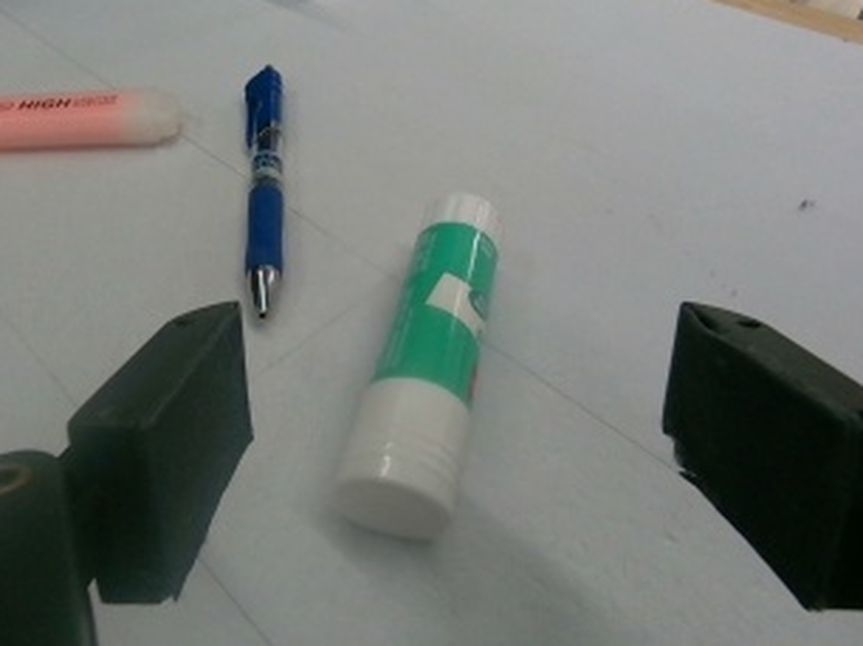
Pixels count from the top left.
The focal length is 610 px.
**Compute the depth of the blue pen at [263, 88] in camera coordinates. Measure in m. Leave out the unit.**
0.252

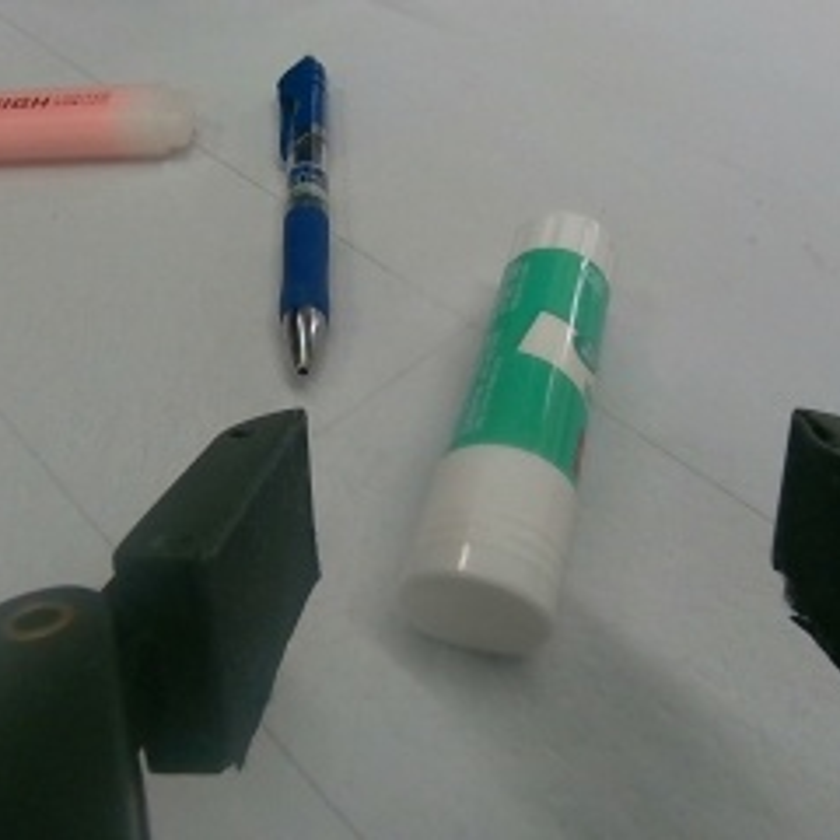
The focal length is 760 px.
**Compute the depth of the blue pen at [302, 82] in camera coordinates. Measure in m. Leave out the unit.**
0.241

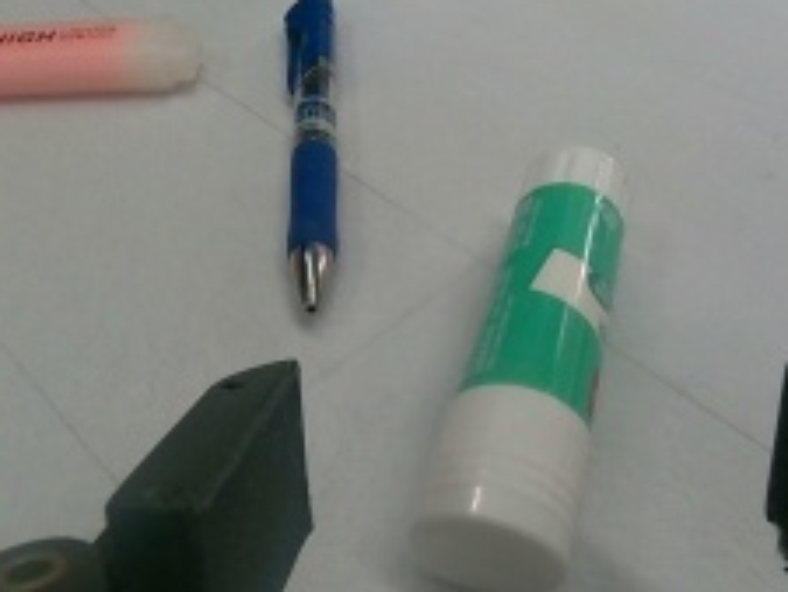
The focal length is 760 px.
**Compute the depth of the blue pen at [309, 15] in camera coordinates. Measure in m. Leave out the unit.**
0.237

